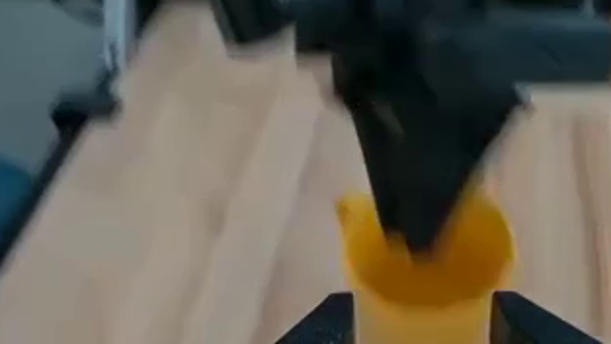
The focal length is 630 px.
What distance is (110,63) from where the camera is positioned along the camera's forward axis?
2.006ft

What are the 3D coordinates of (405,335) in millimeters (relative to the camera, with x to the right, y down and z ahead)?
(53, 87, 330)

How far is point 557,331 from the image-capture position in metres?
0.084

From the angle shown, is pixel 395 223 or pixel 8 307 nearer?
pixel 395 223

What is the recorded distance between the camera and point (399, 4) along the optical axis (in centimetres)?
24.0

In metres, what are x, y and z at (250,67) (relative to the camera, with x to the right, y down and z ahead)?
(-0.048, -0.094, 0.585)

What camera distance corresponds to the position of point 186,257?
455mm

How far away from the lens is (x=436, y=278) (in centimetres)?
33.4

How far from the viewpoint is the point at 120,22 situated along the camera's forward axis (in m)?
0.618

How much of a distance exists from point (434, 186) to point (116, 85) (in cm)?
41.2

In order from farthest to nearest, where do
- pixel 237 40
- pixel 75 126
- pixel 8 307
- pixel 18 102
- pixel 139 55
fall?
1. pixel 18 102
2. pixel 139 55
3. pixel 75 126
4. pixel 8 307
5. pixel 237 40

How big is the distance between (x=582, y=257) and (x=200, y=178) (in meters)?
0.289

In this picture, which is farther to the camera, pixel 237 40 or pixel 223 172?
pixel 223 172

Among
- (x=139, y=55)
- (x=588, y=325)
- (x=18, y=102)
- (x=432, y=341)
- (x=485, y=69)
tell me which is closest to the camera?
(x=485, y=69)

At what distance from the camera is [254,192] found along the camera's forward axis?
19.13 inches

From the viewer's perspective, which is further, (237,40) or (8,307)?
(8,307)

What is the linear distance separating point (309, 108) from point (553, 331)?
46.2cm

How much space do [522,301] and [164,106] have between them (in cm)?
50.0

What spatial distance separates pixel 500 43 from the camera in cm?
18.3

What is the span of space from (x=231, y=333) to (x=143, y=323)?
0.061 m

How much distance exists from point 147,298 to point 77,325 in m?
0.048

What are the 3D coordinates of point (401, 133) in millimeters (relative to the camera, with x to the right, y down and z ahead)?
(39, -15, 256)

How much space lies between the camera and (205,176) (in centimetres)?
50.4
